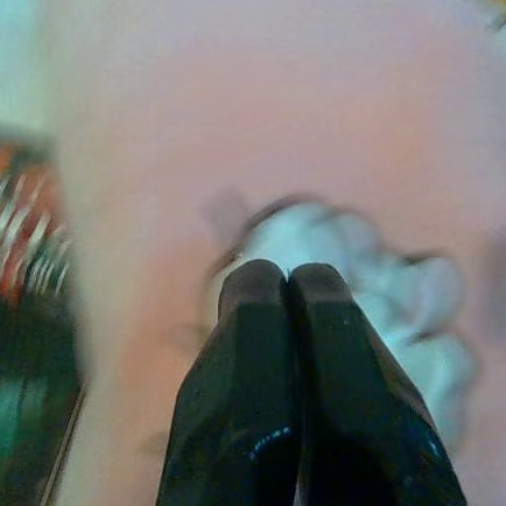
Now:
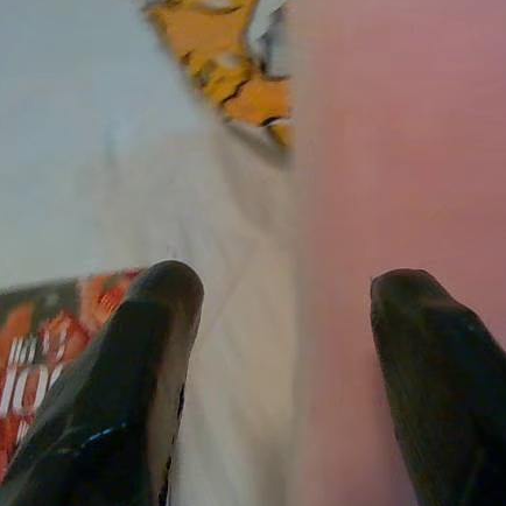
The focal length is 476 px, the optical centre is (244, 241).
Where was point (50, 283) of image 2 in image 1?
[41, 132]
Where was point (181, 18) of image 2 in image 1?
out of view
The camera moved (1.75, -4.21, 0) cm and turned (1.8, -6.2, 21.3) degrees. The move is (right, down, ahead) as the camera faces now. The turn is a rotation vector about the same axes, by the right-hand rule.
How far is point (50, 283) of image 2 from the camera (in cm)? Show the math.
Match in image 1: (41, 132)
Lens distortion: small
With the camera's turn undone = (41, 132) rotated by (-1.8, 6.2, -21.3) degrees = (78, 220)
Parallax in y = 220 − 283 = -63 px
Pixels from centre = 220 − 241 = -21 px
Depth = (focal length × move down − pixels from centre × move ahead) / parallax = (476 × (-4.21) − (-21) × 0) / (-63) = (-2003.96 − 0) / (-63) = -2003.96 / (-63) = 31.8 cm
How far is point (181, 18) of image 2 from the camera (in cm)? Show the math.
Match in image 1: out of view, so can't triangulate
Depth by eye ≈ 51.1 cm
